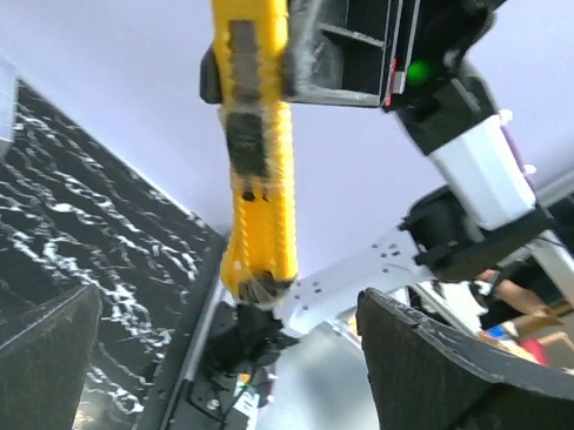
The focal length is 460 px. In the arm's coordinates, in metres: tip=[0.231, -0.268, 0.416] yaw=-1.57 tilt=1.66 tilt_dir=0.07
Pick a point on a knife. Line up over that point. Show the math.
Knife: at (255, 139)
Where the gripper would land: below the image
Gap right in the image ≈ -0.016 m
Gap up in the image ≈ 0.036 m
Image right, in the arm's axes = (cos(yaw), sin(yaw)) = (cos(-1.57), sin(-1.57)) = (0.001, -1.000)
Image up, in the arm's axes = (-sin(yaw), cos(yaw)) = (1.000, 0.001)
Move = gap right × image right + gap up × image up = -0.016 × (0.001, -1.000) + 0.036 × (1.000, 0.001) = (0.036, 0.016) m
Goal = tip + move = (0.231, -0.268) + (0.036, 0.016) = (0.267, -0.252) m
Length of the move = √(0.036² + 0.016²) = 0.039 m
Lined up already (within 0.02 m)? 0.039 ≥ 0.02, so no
